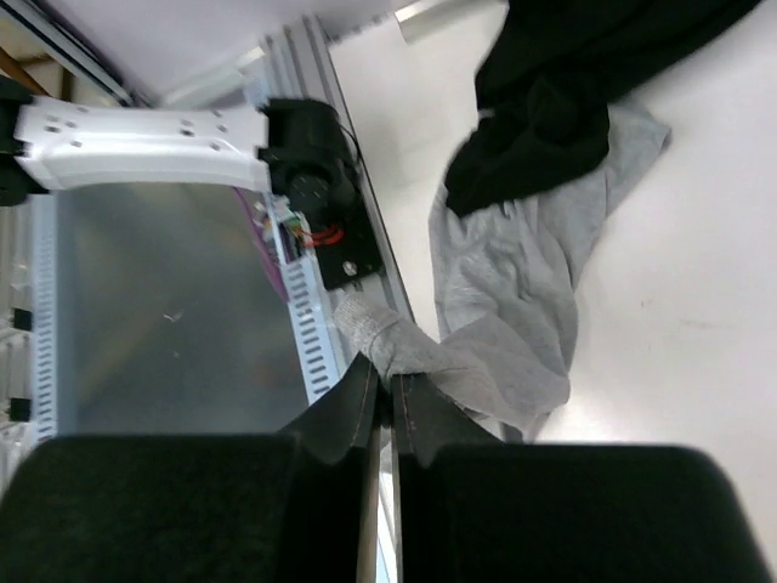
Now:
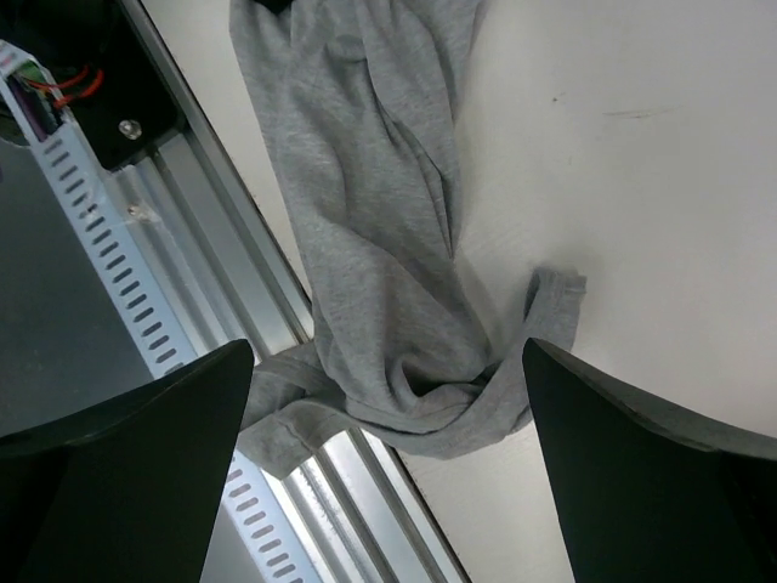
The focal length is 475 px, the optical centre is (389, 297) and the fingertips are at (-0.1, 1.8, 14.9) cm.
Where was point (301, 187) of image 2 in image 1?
[456, 321]
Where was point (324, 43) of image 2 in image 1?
[488, 240]
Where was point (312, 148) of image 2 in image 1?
[468, 298]
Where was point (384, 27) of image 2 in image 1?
[531, 238]
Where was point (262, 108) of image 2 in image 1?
[439, 271]
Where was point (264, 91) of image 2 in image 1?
[442, 261]
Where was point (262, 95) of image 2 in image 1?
[440, 263]
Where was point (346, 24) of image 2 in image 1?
[504, 233]
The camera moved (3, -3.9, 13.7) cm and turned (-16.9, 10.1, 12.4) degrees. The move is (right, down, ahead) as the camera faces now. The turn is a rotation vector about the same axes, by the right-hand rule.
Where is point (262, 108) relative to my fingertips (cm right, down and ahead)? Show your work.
In image 1: (439, 271)
Lens distortion: small
Corrected for the turn = (439, 271) rotated by (16.9, -10.1, -12.4) degrees = (332, 123)
Disparity in x = 332 - 262 = 70 px
Pixels from centre = 332 - 389 = -57 px
Depth = (focal length * move right - pixels from centre * move ahead) / disparity = (475 * 3 - (-57) * 13.7) / 70 = (1425 - (-780.9)) / 70 = 2205.9 / 70 = 31.5 cm
Right of the camera = (x - centre x) * depth / focal length = (262 - 389) * 31.5 / 475 = -8.4 cm
Down from the camera = (y - centre y) * depth / focal length = (108 - 297) * 31.5 / 475 = -12.5 cm
Offset = (right, down, depth) - fingertips = (-8.4, -12.5, 31.5) - (-0.1, 1.8, 14.9) = (-8.3, -14.3, 16.6) cm
Between the fingers? no
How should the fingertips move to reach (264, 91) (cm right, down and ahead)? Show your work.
In image 1: (442, 261)
Lens distortion: small
Corrected for the turn = (442, 261) rotated by (16.9, -10.1, -12.4) degrees = (333, 111)
Disparity in x = 333 - 264 = 69 px
Pixels from centre = 333 - 389 = -56 px
Depth = (focal length * move right - pixels from centre * move ahead) / disparity = (475 * 3 - (-56) * 13.7) / 69 = (1425 - (-767.2)) / 69 = 2192.2 / 69 = 31.8 cm
Right of the camera ≈ -8.5 cm
Down from the camera ≈ -13.9 cm
Offset = (right, down, depth) - fingertips = (-8.5, -13.9, 31.8) - (-0.1, 1.8, 14.9) = (-8.4, -15.7, 16.9) cm
Between the fingers? no
